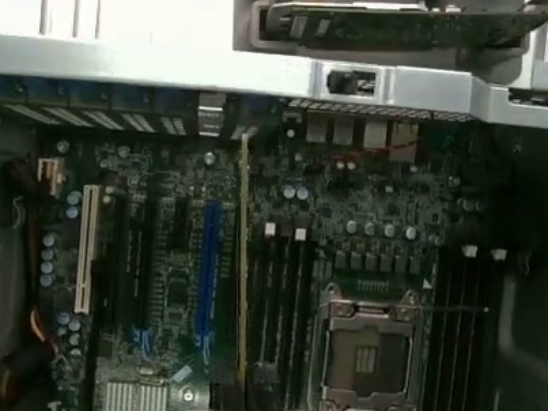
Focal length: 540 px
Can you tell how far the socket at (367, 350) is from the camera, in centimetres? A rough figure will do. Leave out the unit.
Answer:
38
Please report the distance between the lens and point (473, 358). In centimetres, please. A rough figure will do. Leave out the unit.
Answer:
39
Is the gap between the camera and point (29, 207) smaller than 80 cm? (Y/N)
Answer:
Y.
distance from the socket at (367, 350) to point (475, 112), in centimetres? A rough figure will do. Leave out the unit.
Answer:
20
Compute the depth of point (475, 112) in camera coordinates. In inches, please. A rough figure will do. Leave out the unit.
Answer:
9
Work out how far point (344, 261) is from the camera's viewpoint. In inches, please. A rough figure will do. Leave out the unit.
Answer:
15
